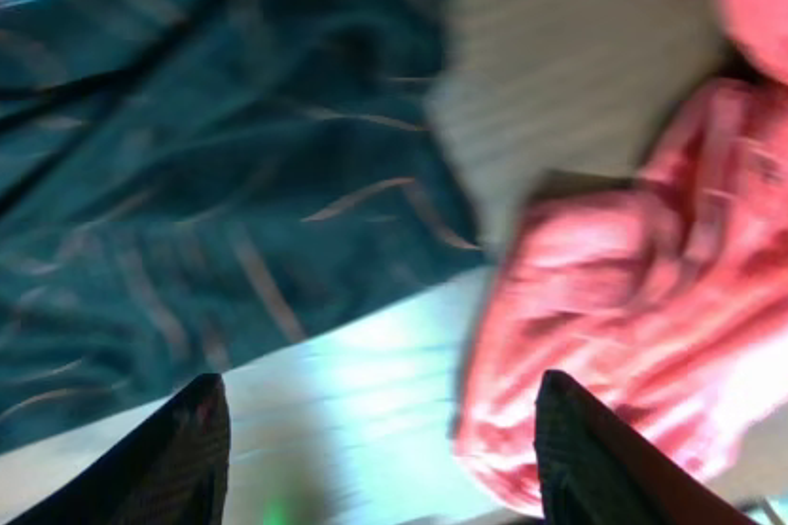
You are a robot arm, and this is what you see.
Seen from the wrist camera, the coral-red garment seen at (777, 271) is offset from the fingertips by 14.1 centimetres to the right.
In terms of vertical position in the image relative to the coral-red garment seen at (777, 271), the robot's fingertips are further down.
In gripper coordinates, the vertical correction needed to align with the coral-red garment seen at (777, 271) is 4.3 centimetres down.
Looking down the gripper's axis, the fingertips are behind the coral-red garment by 11.5 centimetres.
